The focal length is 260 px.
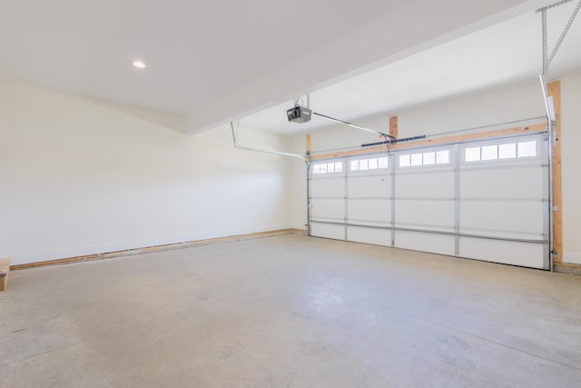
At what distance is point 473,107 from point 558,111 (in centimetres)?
116

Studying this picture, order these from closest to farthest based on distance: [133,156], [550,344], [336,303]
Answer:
[550,344], [336,303], [133,156]

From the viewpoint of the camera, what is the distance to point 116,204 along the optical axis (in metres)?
5.06

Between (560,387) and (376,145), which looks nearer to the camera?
(560,387)

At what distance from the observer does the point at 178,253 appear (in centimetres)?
531

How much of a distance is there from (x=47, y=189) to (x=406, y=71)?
6.06m

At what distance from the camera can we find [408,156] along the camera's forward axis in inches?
229

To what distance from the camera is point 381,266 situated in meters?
4.39

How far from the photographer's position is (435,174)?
5.38 metres

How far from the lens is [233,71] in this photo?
380cm

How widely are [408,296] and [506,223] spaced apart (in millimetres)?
2900

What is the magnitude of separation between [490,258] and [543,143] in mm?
2115

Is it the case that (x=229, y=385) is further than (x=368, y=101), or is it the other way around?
(x=368, y=101)

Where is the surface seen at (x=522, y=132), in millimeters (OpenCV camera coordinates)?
(3927, -1045, 4406)

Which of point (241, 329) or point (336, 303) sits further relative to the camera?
point (336, 303)

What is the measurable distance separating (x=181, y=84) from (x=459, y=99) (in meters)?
5.08

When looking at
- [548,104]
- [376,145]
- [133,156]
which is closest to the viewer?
[548,104]

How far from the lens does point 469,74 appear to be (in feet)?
12.9

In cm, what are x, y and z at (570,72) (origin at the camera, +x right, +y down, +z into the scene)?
(420, -183, 391)

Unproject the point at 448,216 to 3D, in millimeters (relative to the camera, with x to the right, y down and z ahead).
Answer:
(3146, 453, 5199)

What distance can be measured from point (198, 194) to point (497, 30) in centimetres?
590

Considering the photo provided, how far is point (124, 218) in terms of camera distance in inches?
203

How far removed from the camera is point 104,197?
4.93 metres
